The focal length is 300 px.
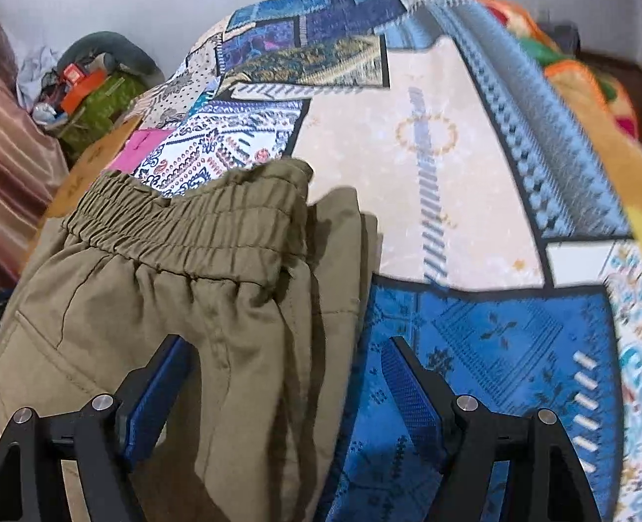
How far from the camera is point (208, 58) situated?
547mm

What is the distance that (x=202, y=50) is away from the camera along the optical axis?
0.561 meters

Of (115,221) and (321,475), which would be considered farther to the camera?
(115,221)

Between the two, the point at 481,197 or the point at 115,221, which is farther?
the point at 481,197

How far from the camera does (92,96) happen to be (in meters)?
1.034

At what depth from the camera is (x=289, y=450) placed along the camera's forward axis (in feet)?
0.294

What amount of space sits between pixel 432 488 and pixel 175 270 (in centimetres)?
14.4

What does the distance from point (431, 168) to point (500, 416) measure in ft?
0.574

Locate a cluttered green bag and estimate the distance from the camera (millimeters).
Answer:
(97,94), 1057 millimeters

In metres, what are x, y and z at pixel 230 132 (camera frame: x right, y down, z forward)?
(-0.077, -0.112, 0.241)

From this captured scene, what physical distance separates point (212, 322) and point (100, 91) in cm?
169.3

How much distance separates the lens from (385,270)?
0.500 feet

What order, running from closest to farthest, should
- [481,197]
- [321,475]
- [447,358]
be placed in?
[321,475] < [447,358] < [481,197]

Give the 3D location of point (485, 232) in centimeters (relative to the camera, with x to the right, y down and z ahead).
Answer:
(9.7, -1.7, 16.0)

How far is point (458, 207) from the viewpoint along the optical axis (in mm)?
176

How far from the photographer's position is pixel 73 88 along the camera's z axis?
940 millimetres

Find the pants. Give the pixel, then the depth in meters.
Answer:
(175, 313), 0.119 meters

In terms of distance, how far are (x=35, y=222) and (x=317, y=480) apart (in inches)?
73.08

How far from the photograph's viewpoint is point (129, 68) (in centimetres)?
117.9

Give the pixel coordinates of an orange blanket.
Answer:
[615,111]

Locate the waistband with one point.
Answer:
[195, 223]
